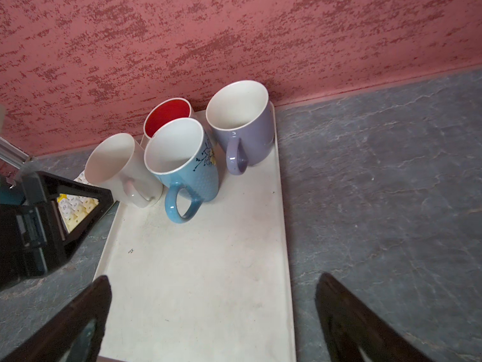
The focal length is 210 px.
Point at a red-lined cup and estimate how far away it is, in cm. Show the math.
Position in the image: (174, 108)
Edge pixels: (143, 130), (189, 103)
Span in pixels = sqrt((189 - 143)^2 + (130 - 103)^2) = 53 px
Physical span ≈ 8.5 cm
Depth = focal length * physical span / span in pixels = 210 * 8.5 / 53 = 33.7 cm
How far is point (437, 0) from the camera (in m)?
0.256
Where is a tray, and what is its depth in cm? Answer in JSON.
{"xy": [200, 278], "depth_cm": 26.8}
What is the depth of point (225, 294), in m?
0.249
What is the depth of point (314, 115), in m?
0.343
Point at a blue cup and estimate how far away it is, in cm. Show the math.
Position in the image: (179, 152)
Edge pixels: (165, 124), (200, 205)
Span in pixels = sqrt((200 - 165)^2 + (205 - 124)^2) = 88 px
Physical span ≈ 11.5 cm
Depth = focal length * physical span / span in pixels = 210 * 11.5 / 88 = 27.4 cm
